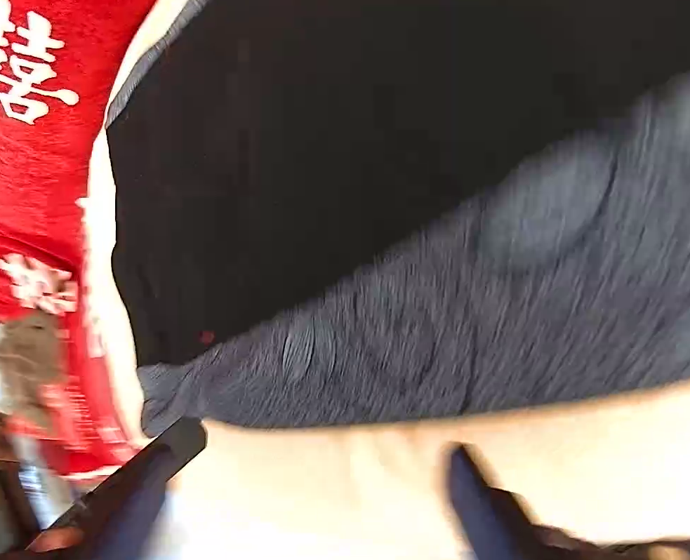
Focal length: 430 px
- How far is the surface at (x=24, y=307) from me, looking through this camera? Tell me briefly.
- The camera is 40.8 inches from the surface at (x=24, y=307).
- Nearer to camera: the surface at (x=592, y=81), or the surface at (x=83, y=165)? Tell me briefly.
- The surface at (x=592, y=81) is nearer the lens.
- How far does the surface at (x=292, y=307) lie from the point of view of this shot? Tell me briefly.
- The depth is 8.5 inches.
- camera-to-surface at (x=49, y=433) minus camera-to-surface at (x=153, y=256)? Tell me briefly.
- Just about 31.5 inches.
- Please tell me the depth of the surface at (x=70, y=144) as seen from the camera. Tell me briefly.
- Approximately 19.4 inches.
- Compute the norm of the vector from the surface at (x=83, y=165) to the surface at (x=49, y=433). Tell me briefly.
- It's about 42.2 inches.
